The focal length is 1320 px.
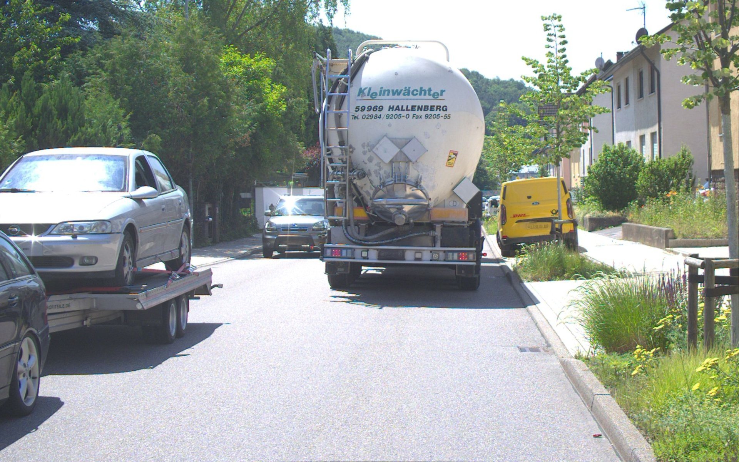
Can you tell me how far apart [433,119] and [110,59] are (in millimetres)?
18995

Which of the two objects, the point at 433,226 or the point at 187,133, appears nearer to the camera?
the point at 433,226

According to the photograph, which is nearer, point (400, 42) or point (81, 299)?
point (81, 299)

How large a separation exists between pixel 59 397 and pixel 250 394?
147 centimetres

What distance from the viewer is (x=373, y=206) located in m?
19.7

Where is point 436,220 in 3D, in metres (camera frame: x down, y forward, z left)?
(-0.09, 19.73, -1.04)

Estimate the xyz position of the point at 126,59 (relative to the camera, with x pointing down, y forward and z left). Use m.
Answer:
(-4.31, 34.33, 6.27)

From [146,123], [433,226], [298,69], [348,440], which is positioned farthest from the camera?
[298,69]

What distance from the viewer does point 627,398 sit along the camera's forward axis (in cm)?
935

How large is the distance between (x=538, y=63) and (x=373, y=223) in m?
6.87

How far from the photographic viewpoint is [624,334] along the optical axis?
11.7 metres

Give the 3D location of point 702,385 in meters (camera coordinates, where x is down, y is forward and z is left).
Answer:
(1.02, 8.47, -2.15)

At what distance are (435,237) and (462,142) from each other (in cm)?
143

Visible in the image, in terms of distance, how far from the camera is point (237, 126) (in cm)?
3539

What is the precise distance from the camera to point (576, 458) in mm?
7977

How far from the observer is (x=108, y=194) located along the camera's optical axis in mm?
13183

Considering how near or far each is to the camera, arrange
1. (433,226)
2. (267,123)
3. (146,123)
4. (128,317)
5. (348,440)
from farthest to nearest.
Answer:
(267,123) > (146,123) > (433,226) > (128,317) > (348,440)

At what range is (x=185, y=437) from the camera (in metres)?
8.53

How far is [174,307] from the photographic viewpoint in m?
13.4

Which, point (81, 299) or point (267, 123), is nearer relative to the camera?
point (81, 299)

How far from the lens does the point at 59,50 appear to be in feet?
120

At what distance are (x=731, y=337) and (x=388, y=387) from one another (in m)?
2.75

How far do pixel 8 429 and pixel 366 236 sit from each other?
36.2ft
